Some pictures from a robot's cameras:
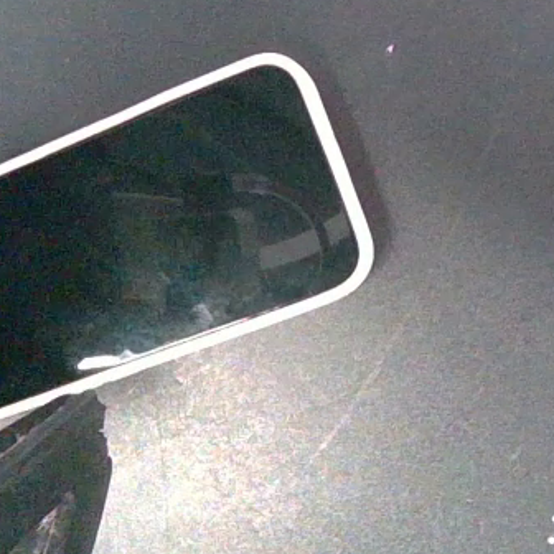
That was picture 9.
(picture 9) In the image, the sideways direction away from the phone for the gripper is right.
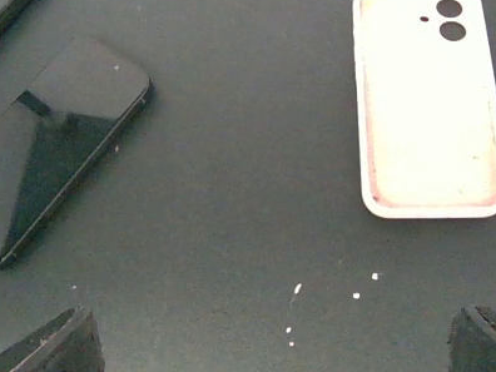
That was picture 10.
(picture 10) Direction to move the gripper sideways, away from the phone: right.
